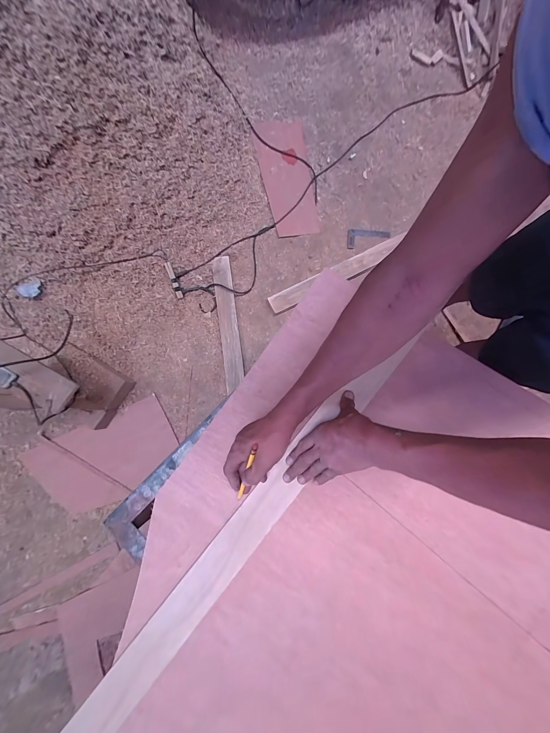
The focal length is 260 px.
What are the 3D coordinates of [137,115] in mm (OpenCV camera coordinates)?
(-457, -837, 874)

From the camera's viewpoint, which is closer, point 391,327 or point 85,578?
point 391,327

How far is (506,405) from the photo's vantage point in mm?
508

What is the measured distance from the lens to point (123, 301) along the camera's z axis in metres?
1.054

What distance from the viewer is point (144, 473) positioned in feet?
3.473

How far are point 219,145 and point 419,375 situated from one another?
120.1 centimetres

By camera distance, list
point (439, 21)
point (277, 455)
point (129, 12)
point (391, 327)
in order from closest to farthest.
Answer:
point (391, 327) → point (277, 455) → point (129, 12) → point (439, 21)

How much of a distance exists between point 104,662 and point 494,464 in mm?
1435

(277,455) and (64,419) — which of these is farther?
(64,419)

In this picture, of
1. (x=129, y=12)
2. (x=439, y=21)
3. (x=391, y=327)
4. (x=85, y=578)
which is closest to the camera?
(x=391, y=327)

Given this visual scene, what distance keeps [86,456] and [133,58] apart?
137.4 centimetres

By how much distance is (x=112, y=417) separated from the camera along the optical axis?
103.4 centimetres

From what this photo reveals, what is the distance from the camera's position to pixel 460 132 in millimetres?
1263

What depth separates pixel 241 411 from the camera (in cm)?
51.3

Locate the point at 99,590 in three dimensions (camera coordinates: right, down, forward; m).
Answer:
(-0.660, 0.841, 0.986)

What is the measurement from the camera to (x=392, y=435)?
0.338 m

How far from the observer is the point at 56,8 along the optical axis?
0.679 metres

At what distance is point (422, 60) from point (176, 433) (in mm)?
2052

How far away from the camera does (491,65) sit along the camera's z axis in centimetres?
121.7

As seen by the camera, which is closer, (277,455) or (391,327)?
(391,327)

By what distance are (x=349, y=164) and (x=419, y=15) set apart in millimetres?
703

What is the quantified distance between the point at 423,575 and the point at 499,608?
144mm

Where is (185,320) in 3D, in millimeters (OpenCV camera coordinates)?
(-385, -198, 1132)
